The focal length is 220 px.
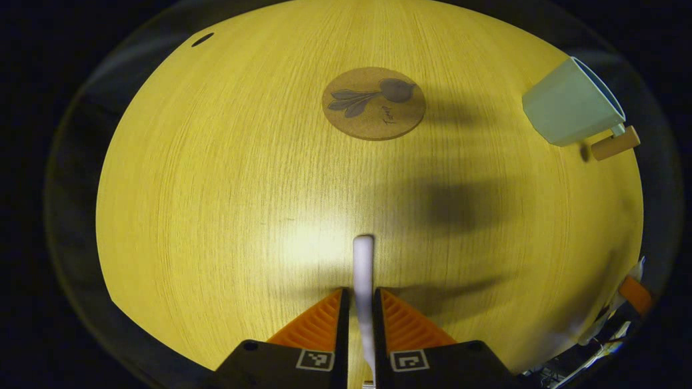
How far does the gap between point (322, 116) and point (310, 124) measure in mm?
11

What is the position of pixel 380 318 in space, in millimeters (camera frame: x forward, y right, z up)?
(92, 17, -72)

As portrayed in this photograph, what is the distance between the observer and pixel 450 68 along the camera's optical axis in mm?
150

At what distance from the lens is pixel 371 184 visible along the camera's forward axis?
13.6 centimetres

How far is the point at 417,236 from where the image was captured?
13.0cm

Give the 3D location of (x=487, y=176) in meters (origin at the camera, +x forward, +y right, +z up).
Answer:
(0.130, 0.101, 0.017)

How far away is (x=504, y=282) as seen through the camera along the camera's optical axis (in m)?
0.12

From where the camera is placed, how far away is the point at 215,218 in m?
0.14

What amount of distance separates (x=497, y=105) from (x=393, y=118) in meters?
0.10

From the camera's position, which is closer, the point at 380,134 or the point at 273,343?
the point at 273,343

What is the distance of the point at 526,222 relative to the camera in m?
0.12

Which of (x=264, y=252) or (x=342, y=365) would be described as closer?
(x=342, y=365)

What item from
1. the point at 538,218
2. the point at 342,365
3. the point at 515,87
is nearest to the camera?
the point at 342,365

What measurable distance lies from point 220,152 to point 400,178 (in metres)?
0.14

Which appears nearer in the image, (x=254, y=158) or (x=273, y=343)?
(x=273, y=343)

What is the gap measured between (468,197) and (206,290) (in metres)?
0.22

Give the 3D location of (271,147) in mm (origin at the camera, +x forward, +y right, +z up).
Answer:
(145, -54, 39)

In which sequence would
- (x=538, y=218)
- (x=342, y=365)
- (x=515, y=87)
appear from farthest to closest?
(x=515, y=87) > (x=538, y=218) > (x=342, y=365)

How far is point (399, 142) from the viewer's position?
0.457 feet

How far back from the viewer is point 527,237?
119mm

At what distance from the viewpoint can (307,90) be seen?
15.2 cm

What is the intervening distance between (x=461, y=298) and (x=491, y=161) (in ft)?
0.39
